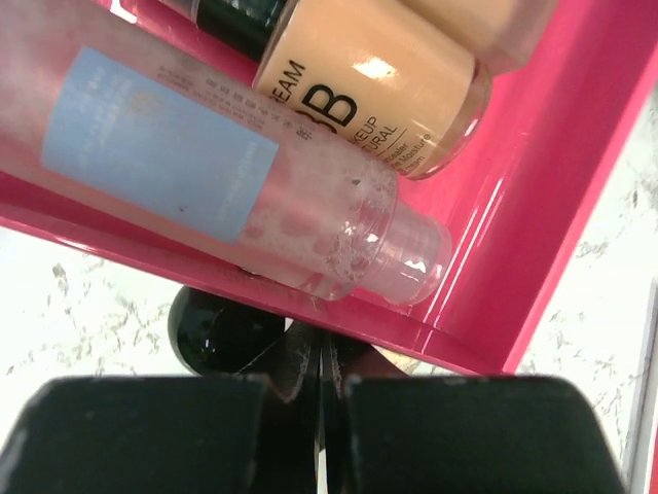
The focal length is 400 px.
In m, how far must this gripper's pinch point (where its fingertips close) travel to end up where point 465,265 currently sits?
0.06

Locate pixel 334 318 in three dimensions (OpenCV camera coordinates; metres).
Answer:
(0.002, 0.018, 0.103)

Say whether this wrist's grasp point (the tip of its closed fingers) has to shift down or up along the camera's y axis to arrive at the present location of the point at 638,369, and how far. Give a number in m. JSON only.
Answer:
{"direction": "down", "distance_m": 0.081}

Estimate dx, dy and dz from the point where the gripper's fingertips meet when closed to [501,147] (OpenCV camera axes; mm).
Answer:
(69, -59, 6)

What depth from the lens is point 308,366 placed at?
0.275 ft

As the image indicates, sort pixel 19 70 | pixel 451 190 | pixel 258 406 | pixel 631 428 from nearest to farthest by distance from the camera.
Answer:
pixel 258 406 → pixel 19 70 → pixel 451 190 → pixel 631 428

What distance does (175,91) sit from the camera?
0.08 meters

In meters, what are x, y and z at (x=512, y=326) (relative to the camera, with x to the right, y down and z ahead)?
(0.060, 0.026, 0.130)

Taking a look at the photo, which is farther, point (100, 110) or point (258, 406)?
point (100, 110)

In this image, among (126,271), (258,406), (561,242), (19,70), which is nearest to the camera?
(258,406)

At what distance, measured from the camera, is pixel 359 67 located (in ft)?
0.30

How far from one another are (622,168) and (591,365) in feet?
0.55

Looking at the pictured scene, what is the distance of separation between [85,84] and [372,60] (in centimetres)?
6.0

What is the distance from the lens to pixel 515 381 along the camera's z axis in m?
0.03

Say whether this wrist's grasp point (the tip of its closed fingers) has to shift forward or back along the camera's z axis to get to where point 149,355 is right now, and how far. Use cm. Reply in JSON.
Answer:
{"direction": "forward", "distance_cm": 5.7}

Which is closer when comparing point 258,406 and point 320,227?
point 258,406

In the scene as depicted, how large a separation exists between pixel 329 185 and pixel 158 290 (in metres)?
0.15

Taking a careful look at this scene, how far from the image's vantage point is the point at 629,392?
327 mm

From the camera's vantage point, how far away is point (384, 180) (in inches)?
3.92

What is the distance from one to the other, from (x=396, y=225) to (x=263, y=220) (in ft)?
0.11

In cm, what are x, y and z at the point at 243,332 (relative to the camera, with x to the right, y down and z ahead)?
(-2.5, 2.5, 11.9)

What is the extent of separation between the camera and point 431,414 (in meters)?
0.03

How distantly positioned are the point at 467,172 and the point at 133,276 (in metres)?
0.17

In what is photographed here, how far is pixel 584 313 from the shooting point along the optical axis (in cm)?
31.5

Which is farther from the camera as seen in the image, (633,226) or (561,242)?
(633,226)

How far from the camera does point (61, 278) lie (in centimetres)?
19.4
